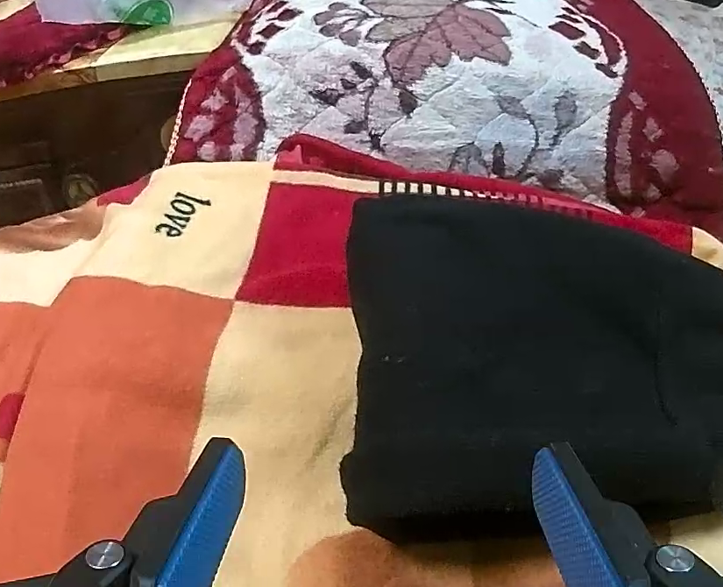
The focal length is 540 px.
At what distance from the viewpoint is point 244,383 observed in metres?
0.243

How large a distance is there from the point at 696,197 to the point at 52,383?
50.9 centimetres

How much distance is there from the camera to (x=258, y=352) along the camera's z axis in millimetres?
256

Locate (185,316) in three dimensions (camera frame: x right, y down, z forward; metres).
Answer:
(-0.091, 0.011, 0.269)

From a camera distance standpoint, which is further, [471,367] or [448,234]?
[448,234]

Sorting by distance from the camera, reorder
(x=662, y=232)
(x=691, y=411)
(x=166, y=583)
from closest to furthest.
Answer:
(x=166, y=583), (x=691, y=411), (x=662, y=232)

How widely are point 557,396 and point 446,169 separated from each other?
270 millimetres

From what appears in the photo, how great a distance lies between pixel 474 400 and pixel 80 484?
0.555 feet

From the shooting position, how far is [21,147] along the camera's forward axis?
660 mm

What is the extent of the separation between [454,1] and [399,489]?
0.463m

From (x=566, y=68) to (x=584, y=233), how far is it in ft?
0.862

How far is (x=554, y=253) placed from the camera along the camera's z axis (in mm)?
223

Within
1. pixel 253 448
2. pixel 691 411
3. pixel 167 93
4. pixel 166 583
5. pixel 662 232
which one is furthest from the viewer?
pixel 167 93

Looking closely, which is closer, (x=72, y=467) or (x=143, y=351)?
(x=72, y=467)

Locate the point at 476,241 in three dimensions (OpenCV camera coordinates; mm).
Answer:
(49, -23, 226)

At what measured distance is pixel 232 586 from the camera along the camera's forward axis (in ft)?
0.619

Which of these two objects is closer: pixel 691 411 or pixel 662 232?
pixel 691 411

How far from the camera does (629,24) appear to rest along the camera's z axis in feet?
1.557

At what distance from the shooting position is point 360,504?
0.164 m

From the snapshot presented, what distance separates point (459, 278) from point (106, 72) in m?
0.578

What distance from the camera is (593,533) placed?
0.080 metres

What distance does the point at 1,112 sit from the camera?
1.983ft

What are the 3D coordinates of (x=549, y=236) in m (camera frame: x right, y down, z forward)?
(0.083, -0.026, 0.228)
